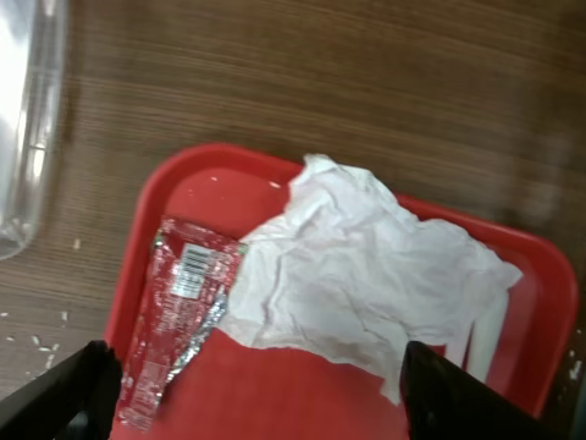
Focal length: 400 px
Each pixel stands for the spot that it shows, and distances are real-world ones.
distance from the point at (340, 270) to the point at (220, 234) is roughly 0.081 m
distance from the point at (401, 186) to the point at (134, 187) is roughly 0.176 m
distance from the point at (451, 379) to the point at (214, 82) is roughly 0.222 m
As far as I can tell, the point at (340, 270) is 0.259 m from the camera.
